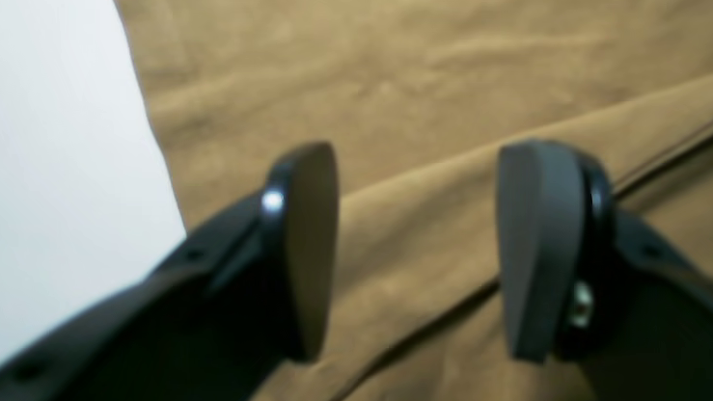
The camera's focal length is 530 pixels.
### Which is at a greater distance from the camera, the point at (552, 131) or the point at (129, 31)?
Ranking the point at (552, 131) and the point at (129, 31) by depth, the farther comes out as the point at (129, 31).

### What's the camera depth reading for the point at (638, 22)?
The camera sees the point at (638, 22) at a depth of 0.182 metres.

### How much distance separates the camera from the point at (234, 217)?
The point at (234, 217) has a depth from the camera of 0.101 metres.

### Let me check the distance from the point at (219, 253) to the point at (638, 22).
The Euclidean distance from the point at (219, 253) to the point at (638, 22) measures 0.174 metres.

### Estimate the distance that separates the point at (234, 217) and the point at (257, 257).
In the real scene, the point at (234, 217) and the point at (257, 257) are separated by 0.012 metres, point to point.

